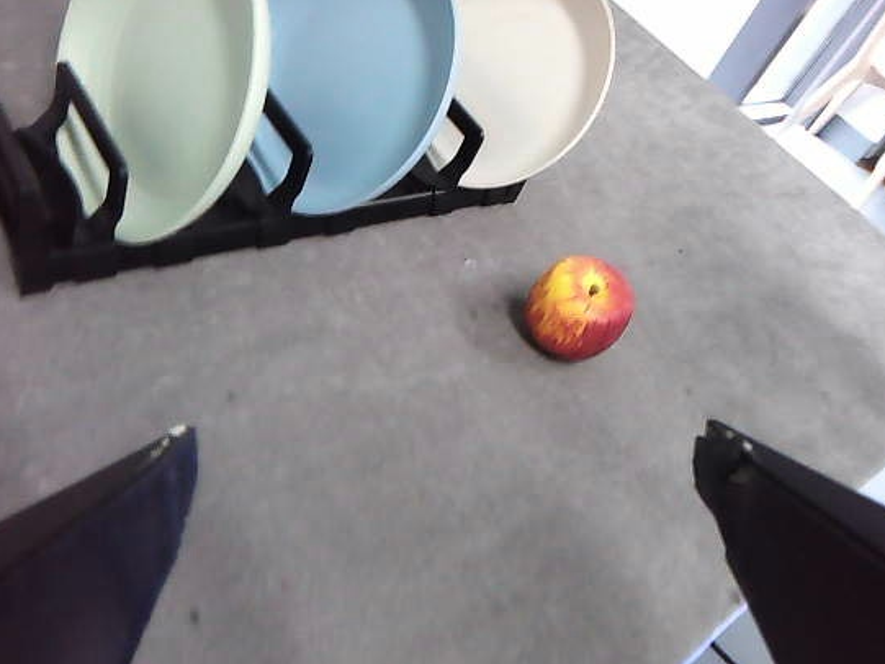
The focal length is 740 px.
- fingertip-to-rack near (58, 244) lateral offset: Left by 225 millimeters.
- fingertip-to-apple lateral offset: Right by 91 millimeters.
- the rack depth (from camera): 429 millimeters.
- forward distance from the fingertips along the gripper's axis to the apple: 366 millimeters.
